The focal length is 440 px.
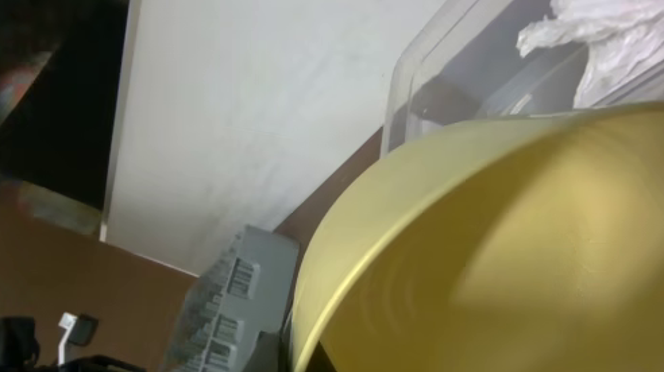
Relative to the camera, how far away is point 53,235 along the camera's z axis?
1.157 m

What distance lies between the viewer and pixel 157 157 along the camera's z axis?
820 mm

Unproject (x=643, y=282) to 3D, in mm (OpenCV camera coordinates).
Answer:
(89, 28, 134)

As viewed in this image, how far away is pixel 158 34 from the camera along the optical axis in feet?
1.887

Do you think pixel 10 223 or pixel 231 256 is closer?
pixel 231 256

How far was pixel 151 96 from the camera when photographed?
2.230 ft

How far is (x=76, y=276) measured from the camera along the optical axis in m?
1.134

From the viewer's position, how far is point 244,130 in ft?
2.334

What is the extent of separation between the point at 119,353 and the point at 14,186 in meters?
0.516

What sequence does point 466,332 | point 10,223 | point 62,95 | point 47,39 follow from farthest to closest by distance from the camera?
point 10,223, point 62,95, point 47,39, point 466,332

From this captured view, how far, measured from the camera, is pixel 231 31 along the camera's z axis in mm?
555

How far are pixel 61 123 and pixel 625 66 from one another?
87.0 centimetres

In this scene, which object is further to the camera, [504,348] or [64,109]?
[64,109]

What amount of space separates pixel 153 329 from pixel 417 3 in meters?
1.081

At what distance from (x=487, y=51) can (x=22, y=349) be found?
26.48 inches

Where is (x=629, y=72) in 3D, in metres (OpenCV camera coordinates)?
(0.170, -0.065, 0.269)

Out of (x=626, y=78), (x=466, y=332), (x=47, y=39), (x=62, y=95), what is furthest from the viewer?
(x=62, y=95)

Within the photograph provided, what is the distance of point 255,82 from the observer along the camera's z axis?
0.622 m

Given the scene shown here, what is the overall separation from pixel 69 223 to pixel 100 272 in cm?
16.7

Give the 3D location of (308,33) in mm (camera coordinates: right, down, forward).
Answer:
(-30, -187, 538)

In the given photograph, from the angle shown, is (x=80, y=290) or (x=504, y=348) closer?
(x=504, y=348)

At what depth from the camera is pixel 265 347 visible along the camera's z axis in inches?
3.29

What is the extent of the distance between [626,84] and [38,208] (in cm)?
129.9
